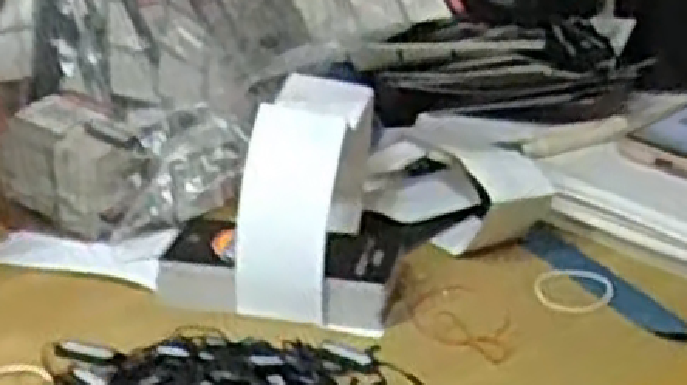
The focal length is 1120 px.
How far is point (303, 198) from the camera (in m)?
0.520
